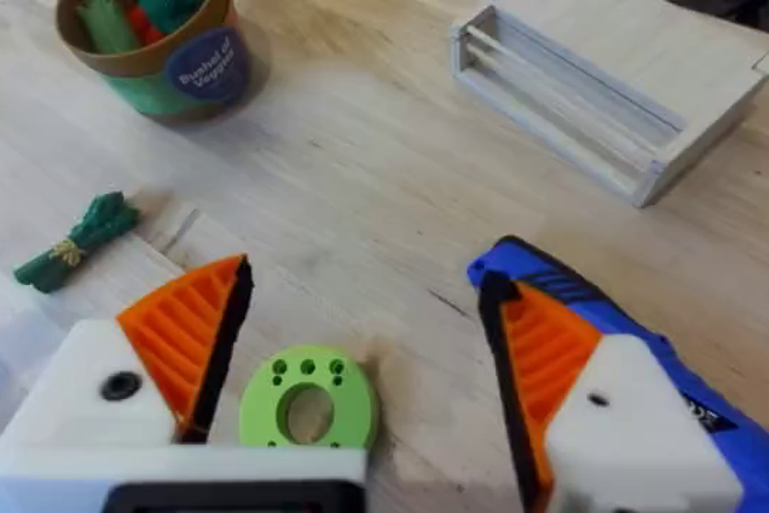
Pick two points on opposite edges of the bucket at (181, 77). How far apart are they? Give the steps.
Real span ≈ 12.9 cm
Edge pixels: (81, 59), (248, 59)
Span in pixels = 248 − 81 = 167 px
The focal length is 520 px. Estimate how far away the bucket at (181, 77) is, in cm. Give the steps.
Depth = focal length × real span ÷ span in pixels = 520 × 12.9 ÷ 167 = 40.2 cm
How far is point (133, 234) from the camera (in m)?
0.430
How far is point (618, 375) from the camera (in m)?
0.133
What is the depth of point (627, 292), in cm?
33.7
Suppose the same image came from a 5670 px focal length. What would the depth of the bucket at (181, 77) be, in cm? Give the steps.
Depth = focal length × real span ÷ span in pixels = 5670 × 12.9 ÷ 167 = 438.0 cm
